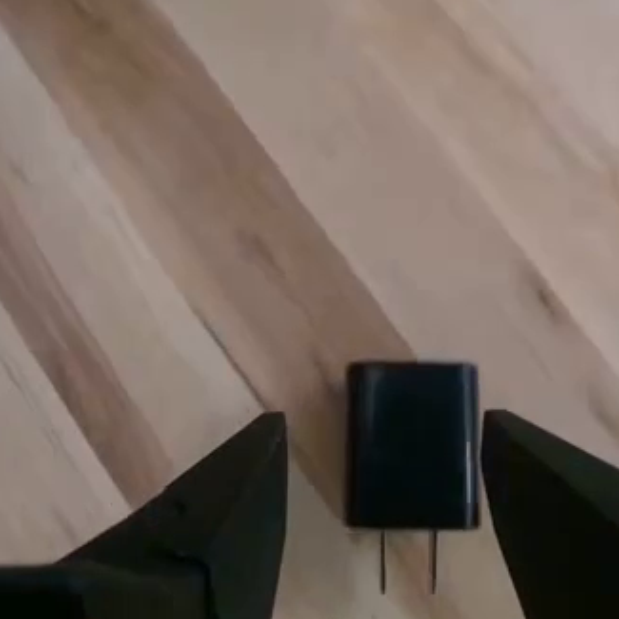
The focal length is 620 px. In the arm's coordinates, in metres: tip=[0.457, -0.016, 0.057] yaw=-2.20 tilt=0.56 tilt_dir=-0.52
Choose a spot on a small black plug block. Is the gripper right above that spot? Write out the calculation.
Small black plug block: at (412, 442)
Where the gripper would land: (397, 439)
Offset right in the picture: about 0.003 m
Offset up in the picture: about 0.000 m
Picture right, in the arm's axes = (cos(yaw), sin(yaw)) = (cos(-2.20), sin(-2.20)) = (-0.589, -0.808)
Picture up, in the arm's axes = (-sin(yaw), cos(yaw)) = (0.808, -0.589)
Move = offset right * picture right + offset up * picture up = 0.003 * (-0.589, -0.808) + 0.000 * (0.808, -0.589) = (-0.002, -0.002) m
New position = tip + move = (0.457, -0.016) + (-0.002, -0.002) = (0.455, -0.018) m
Distance to move = sqrt((-0.002)^2 + (-0.002)^2) = 0.003 m
Lined up (within 0.02 m)? 0.003 < 0.02, so yes
